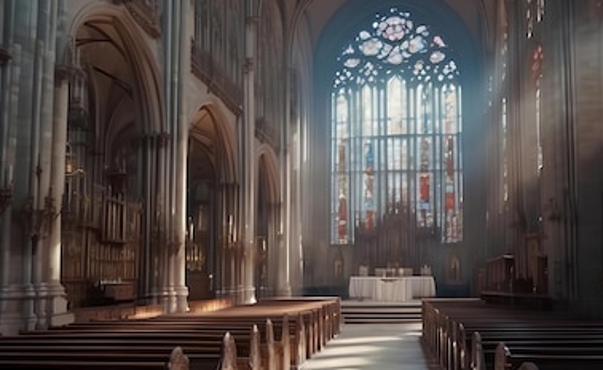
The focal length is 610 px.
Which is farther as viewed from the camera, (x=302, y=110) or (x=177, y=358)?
(x=302, y=110)

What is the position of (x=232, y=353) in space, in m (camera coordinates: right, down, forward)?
(-0.69, 1.70, 6.21)

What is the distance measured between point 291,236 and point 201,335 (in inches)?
842

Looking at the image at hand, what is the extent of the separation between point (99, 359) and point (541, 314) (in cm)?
879

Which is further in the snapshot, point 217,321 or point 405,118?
point 405,118

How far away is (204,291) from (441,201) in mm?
14508

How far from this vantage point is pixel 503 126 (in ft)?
81.9

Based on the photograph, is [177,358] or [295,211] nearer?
[177,358]

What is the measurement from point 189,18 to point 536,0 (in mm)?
10274

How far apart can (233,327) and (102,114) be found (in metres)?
16.3

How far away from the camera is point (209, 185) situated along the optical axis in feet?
92.1

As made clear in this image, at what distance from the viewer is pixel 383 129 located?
33229 mm

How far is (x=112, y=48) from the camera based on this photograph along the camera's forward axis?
18276mm

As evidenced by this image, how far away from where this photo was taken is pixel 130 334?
7.56 m

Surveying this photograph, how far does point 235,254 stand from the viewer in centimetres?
2107

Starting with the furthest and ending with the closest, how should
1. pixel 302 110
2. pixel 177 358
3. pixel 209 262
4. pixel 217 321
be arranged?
1. pixel 302 110
2. pixel 209 262
3. pixel 217 321
4. pixel 177 358

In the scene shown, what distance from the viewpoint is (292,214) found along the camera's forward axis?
29.3m

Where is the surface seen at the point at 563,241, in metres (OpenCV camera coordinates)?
(6.26, 1.34, 14.15)

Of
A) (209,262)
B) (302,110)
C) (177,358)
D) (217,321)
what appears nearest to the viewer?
(177,358)

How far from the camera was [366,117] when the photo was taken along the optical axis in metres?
33.7

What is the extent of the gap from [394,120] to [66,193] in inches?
874

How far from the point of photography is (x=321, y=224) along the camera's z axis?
32.8 metres

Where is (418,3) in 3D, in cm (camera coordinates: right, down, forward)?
(626, -958, 3274)
